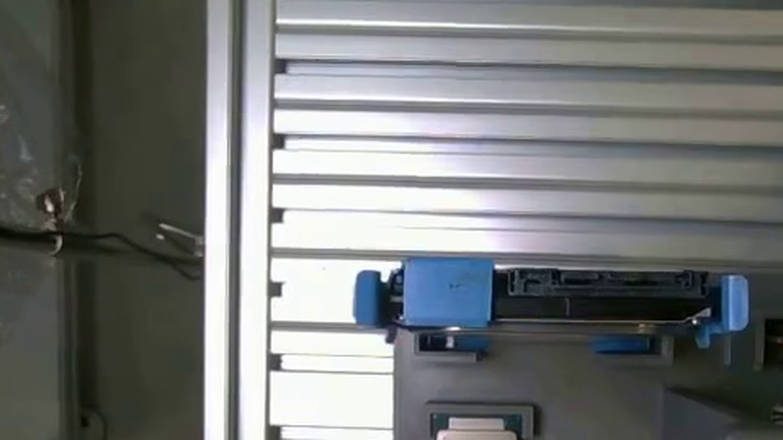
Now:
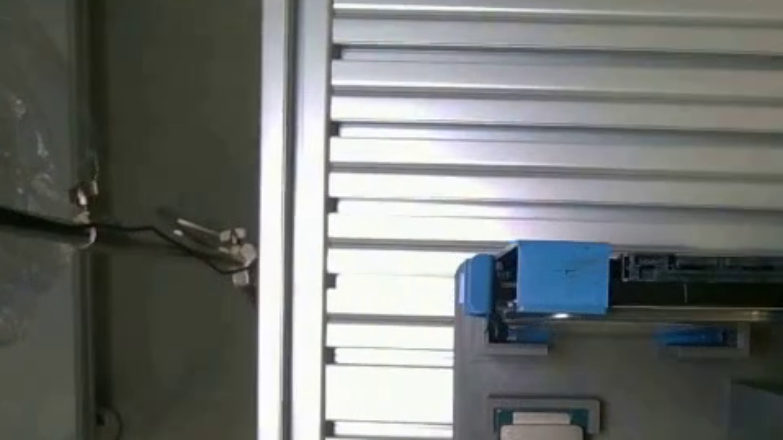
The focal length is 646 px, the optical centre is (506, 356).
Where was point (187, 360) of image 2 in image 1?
[171, 363]
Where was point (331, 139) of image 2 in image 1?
[274, 152]
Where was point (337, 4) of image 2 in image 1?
[280, 19]
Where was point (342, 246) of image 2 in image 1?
[286, 255]
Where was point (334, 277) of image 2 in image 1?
[279, 285]
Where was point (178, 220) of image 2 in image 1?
[161, 224]
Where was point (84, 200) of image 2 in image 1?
[51, 207]
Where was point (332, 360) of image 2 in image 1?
[278, 366]
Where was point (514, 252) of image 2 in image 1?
[403, 268]
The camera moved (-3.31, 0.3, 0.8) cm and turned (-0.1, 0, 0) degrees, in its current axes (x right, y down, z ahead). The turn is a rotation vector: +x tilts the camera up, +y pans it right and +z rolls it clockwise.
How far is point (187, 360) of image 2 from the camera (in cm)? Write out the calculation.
Match in image 1: (171, 363)
Lens distortion: small
Without the rotation = (171, 363) rotated by (0.1, 0, 0) degrees = (171, 362)
Disparity in x = 171 - 187 = -16 px
Pixels from centre = 171 - 506 = -335 px
Depth = (focal length * move right - pixels from centre * move ahead) / disparity = (646 * (-3.31) - (-335) * 0.8) / (-16) = (-2138.26 - (-268)) / (-16) = -1870.26 / (-16) = 116.9 cm
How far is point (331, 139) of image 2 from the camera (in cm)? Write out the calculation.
Match in image 1: (274, 152)
Lens distortion: small
Without the rotation = (274, 152) rotated by (0.1, 0, 0) degrees = (274, 151)
Disparity in x = 274 - 331 = -57 px
Pixels from centre = 274 - 506 = -232 px
Depth = (focal length * move right - pixels from centre * move ahead) / disparity = (646 * (-3.31) - (-232) * 0.8) / (-57) = (-2138.26 - (-185.6)) / (-57) = -1952.66 / (-57) = 34.3 cm
